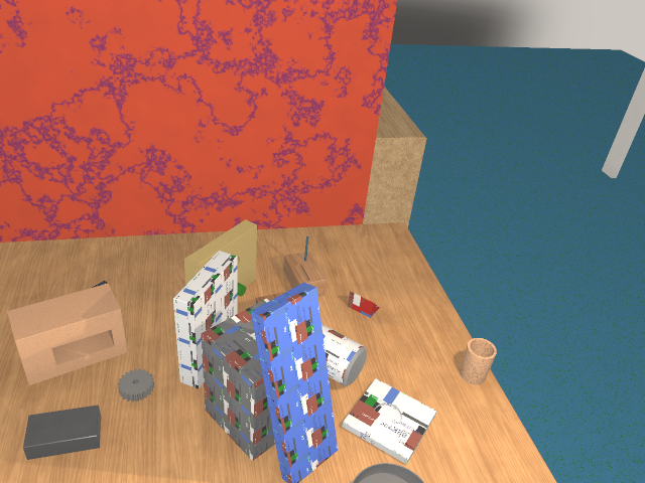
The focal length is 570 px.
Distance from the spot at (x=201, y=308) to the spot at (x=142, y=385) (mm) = 161
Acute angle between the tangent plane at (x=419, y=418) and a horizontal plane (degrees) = 0
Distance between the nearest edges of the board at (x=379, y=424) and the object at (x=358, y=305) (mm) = 147
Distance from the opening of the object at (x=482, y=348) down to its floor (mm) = 53
